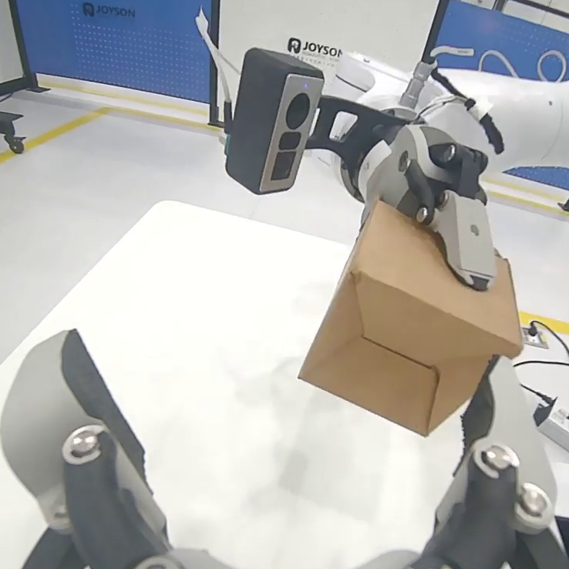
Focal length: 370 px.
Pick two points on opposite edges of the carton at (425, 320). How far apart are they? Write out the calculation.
True size: about 8.7 cm
Endpoints: (382, 416), (450, 268)
Apparent size = sqrt((450 - 382)^2 + (416 - 268)^2) = 163 px
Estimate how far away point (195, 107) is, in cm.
282.5
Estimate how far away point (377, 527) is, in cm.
33.2
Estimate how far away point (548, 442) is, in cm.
122.1
